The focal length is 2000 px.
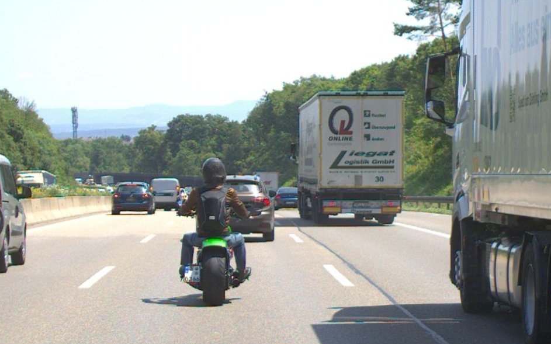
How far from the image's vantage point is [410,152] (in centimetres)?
5909

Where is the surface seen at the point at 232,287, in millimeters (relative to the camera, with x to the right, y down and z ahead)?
(-463, 1241, 21583)

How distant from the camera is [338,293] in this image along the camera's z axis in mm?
24785

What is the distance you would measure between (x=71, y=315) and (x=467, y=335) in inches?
173

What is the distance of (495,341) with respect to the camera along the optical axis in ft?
58.7

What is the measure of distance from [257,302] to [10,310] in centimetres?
295

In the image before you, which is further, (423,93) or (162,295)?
(423,93)

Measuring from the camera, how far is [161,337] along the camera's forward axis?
1828 cm

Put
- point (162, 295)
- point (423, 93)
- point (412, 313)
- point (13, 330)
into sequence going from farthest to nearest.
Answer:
1. point (423, 93)
2. point (162, 295)
3. point (412, 313)
4. point (13, 330)

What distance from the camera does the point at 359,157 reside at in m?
59.1

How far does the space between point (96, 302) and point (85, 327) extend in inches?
145

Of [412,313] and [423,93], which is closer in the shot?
[412,313]

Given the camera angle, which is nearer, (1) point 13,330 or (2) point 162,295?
(1) point 13,330

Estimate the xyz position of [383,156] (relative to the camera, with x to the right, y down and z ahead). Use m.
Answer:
(3.17, -0.45, 59.09)

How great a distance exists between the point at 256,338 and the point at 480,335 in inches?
83.3

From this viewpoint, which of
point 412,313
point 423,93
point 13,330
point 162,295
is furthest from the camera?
point 423,93

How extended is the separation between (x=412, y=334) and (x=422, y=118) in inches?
1593

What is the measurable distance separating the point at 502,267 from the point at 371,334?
2.17 m

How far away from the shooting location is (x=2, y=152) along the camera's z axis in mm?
28810

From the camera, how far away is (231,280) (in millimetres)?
21571

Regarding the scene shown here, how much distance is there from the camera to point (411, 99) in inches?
2327

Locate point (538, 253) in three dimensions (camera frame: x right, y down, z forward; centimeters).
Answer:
(226, 69, 1726)

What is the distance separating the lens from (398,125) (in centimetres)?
5910
